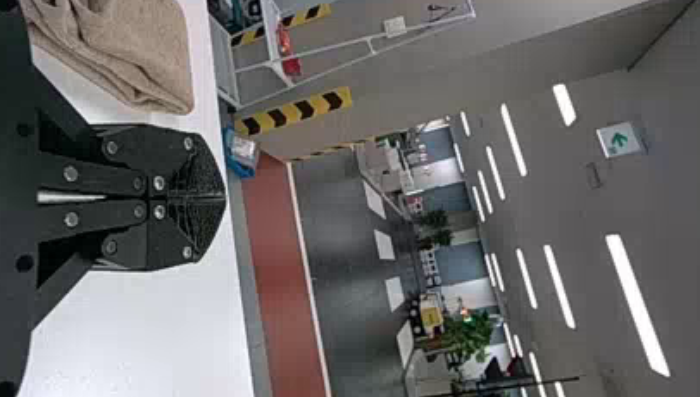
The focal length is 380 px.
If you measured from the camera, would the spot at 397,66 or the spot at 462,233 be closer?
(A) the spot at 462,233 (B) the spot at 397,66
Answer: B
Given the spot at 519,102 and the spot at 149,21, return the one farther from the camera.
(A) the spot at 519,102 (B) the spot at 149,21
Answer: A
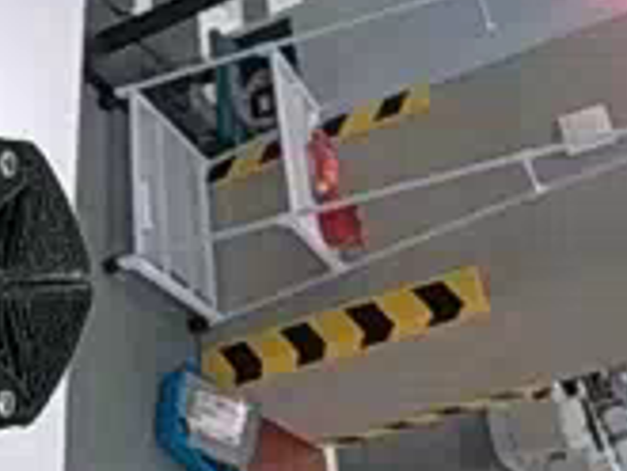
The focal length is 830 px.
If you measured from the camera, would the spot at 104,290 or the spot at 522,20 be closer?
(A) the spot at 522,20 (B) the spot at 104,290
Answer: B
Given the spot at 533,366 and the spot at 74,85, return the one farther from the camera.
(A) the spot at 74,85 (B) the spot at 533,366
Answer: B
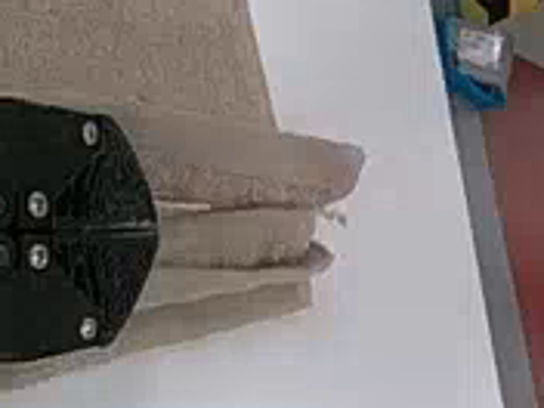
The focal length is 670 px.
If you measured from the camera, would the spot at 350,375 or the spot at 153,369 be closer?
(A) the spot at 350,375 (B) the spot at 153,369
Answer: B
Given the spot at 381,69 and the spot at 350,326, return the one farther from the camera.
(A) the spot at 350,326 (B) the spot at 381,69
Answer: B
